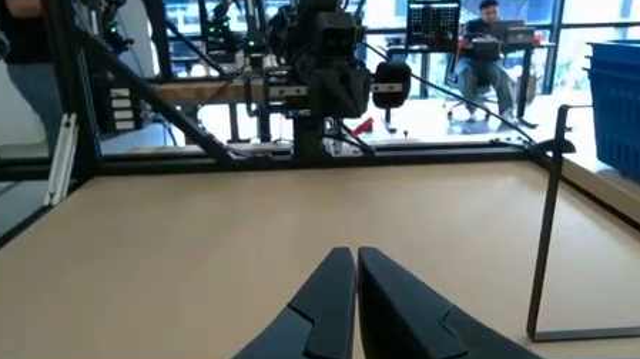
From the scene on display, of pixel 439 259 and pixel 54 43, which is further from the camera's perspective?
pixel 54 43

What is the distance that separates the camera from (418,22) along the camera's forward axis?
334.1 centimetres

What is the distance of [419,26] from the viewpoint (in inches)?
131.86

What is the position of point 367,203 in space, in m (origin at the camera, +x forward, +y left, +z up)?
(0.615, -0.062, -0.032)

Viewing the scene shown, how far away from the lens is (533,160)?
744mm

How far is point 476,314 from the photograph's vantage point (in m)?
0.399

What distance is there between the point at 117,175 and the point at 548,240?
2.129 feet

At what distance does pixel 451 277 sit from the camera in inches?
17.71

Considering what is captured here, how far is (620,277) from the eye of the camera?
1.444ft

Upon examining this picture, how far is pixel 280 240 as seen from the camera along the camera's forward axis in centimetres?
53.6

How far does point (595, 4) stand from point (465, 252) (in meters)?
3.830

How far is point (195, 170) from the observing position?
750mm

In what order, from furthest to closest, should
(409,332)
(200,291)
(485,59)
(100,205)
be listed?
(485,59), (100,205), (200,291), (409,332)

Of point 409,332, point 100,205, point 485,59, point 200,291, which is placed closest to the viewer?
point 409,332

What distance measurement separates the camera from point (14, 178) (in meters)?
0.702

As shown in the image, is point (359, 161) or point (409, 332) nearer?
point (409, 332)

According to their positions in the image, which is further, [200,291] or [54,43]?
[54,43]

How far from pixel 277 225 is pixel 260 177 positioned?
161 millimetres

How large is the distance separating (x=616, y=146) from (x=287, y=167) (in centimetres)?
53.0

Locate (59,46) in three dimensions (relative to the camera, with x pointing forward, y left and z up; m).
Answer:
(0.686, 0.384, 0.196)

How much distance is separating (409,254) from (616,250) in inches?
8.63

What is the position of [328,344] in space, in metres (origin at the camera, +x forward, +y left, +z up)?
(0.063, -0.001, -0.023)

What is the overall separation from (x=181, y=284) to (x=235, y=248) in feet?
0.270
